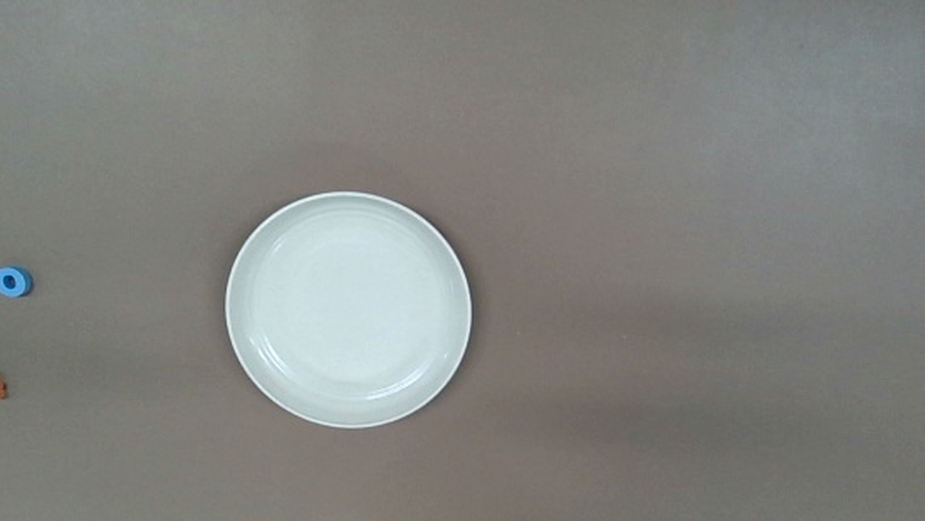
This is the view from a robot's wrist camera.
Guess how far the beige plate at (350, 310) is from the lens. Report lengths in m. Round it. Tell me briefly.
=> The distance between the lens and the beige plate at (350, 310) is 0.55 meters.
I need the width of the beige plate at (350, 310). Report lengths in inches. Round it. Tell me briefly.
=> The breadth of the beige plate at (350, 310) is about 8 inches.
